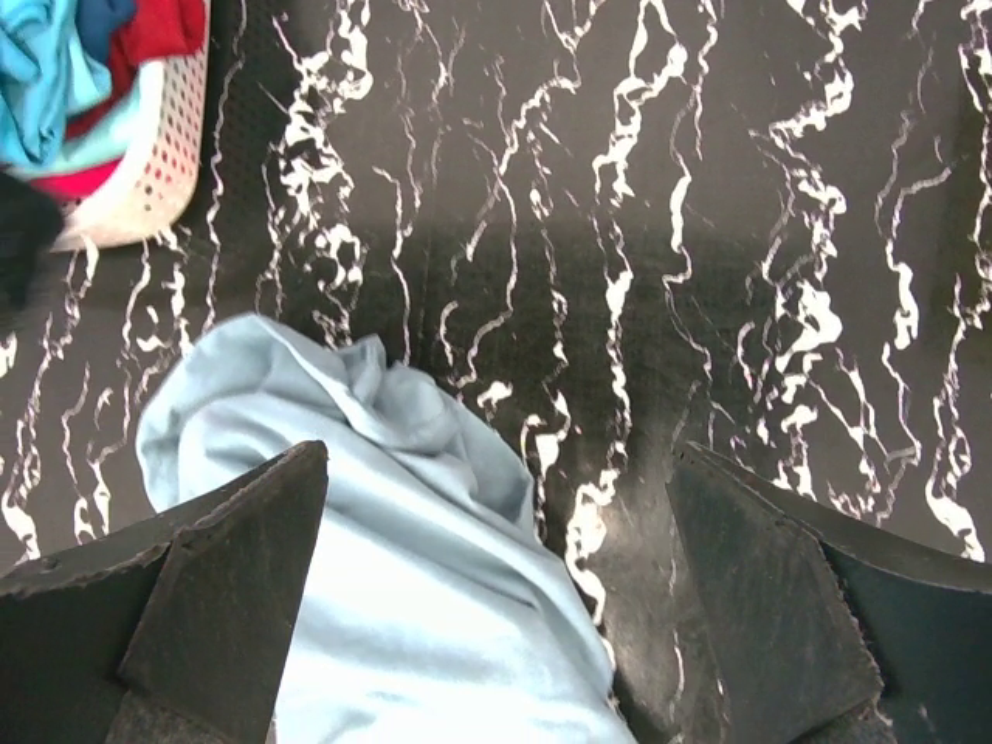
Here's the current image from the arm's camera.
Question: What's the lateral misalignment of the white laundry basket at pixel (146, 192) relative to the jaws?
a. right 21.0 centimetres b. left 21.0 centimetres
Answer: b

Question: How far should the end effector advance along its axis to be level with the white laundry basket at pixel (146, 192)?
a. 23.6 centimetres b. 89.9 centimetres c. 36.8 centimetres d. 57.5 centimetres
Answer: a

